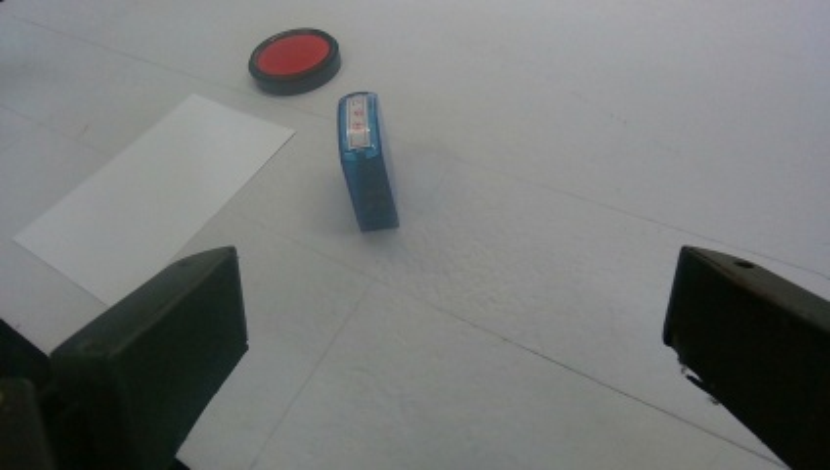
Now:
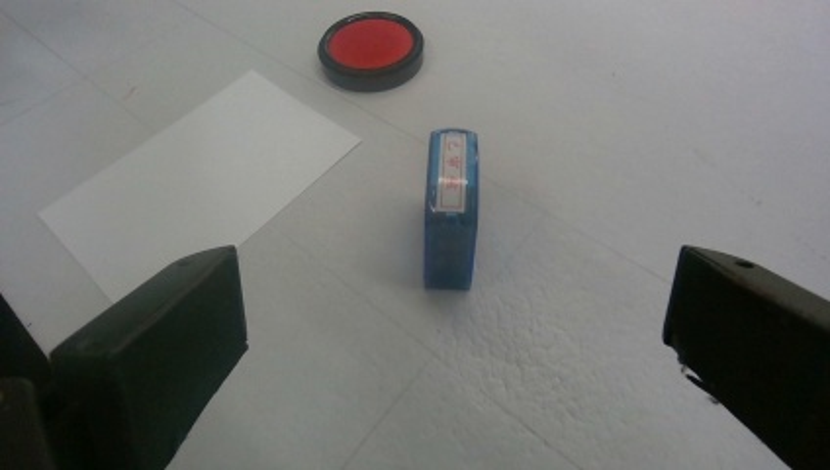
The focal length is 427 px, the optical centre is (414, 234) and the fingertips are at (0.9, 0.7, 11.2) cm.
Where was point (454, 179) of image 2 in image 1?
[358, 125]
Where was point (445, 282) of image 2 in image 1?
[376, 222]
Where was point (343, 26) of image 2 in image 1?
[268, 45]
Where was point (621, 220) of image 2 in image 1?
[518, 153]
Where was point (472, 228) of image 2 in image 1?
[381, 162]
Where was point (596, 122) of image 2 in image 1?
[489, 85]
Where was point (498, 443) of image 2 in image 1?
[435, 333]
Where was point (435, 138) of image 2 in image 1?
[342, 103]
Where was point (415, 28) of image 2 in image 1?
[329, 36]
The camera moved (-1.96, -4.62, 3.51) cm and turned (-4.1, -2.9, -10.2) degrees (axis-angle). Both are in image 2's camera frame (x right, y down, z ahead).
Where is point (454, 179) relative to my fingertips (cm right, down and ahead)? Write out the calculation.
Same point in image 1: (358, 125)
Lens distortion: small
Without the rotation = (358, 125) rotated by (4.1, 2.9, 10.2) degrees = (402, 86)
Disparity in y = 86 − 179 = -93 px
Pixels from centre = 86 − 234 = -148 px
Depth = (focal length × move down − pixels from centre × move ahead) / disparity = (427 × (-4.62) − (-148) × 3.51) / (-93) = (-1972.74 − (-519.48)) / (-93) = -1453.26 / (-93) = 15.6 cm
Right of the camera = (x − centre x) × depth / focal length = (454 − 414) × 15.6 / 427 = 1.5 cm
Down from the camera = (y − centre y) × depth / focal length = (179 − 234) × 15.6 / 427 = -2.0 cm
Offset = (right, down, depth) − fingertips = (1.5, -2.0, 15.6) − (0.9, 0.7, 11.2) = (0.6, -2.7, 4.4) cm
If I closed now, would that point be between the fingertips? no
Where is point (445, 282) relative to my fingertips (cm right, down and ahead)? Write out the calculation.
Same point in image 1: (376, 222)
Lens distortion: small
Without the rotation = (376, 222) rotated by (4.1, 2.9, 10.2) degrees = (403, 187)
Disparity in y = 187 − 282 = -95 px
Pixels from centre = 187 − 234 = -47 px
Depth = (focal length × move down − pixels from centre × move ahead) / disparity = (427 × (-4.62) − (-47) × 3.51) / (-95) = (-1972.74 − (-164.97)) / (-95) = -1807.77 / (-95) = 19.0 cm
Right of the camera = (x − centre x) × depth / focal length = (445 − 414) × 19.0 / 427 = 1.4 cm
Down from the camera = (y − centre y) × depth / focal length = (282 − 234) × 19.0 / 427 = 2.1 cm
Offset = (right, down, depth) − fingertips = (1.4, 2.1, 19.0) − (0.9, 0.7, 11.2) = (0.5, 1.4, 7.8) cm
If I closed now, would that point be between the fingertips? no
